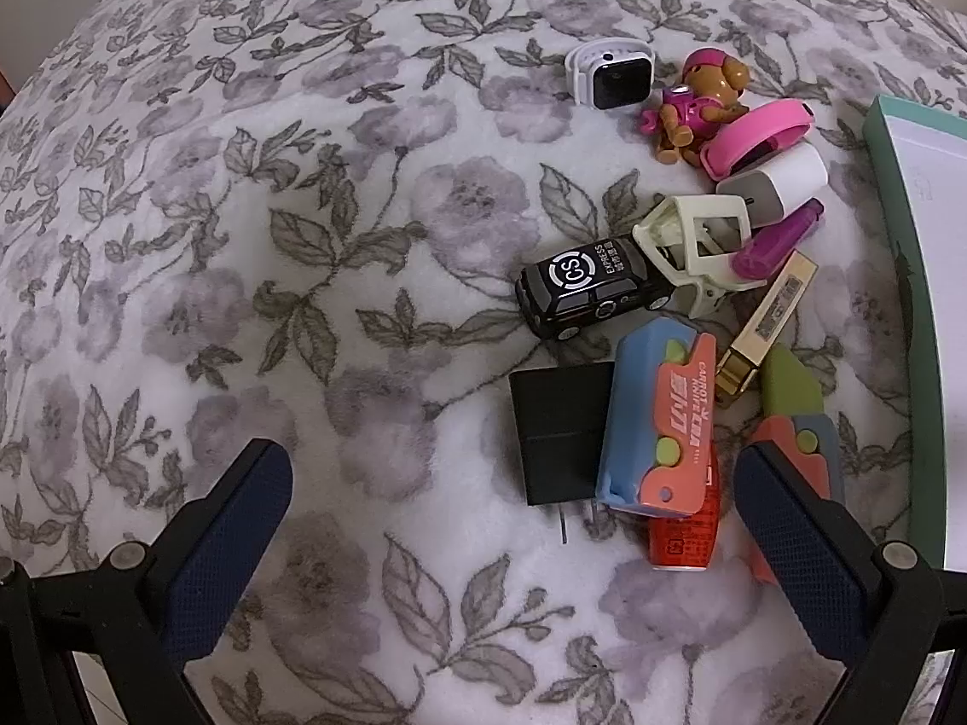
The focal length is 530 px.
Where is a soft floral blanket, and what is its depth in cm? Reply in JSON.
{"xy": [171, 238], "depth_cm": 27.0}
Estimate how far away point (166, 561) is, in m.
0.062
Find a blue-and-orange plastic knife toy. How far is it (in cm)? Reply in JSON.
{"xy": [653, 426], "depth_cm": 16.3}
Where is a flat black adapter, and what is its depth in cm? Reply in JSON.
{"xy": [559, 434], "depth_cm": 17.9}
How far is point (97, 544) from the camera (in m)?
0.187
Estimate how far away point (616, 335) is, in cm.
22.5
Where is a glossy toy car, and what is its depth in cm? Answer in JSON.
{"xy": [593, 289], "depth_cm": 20.8}
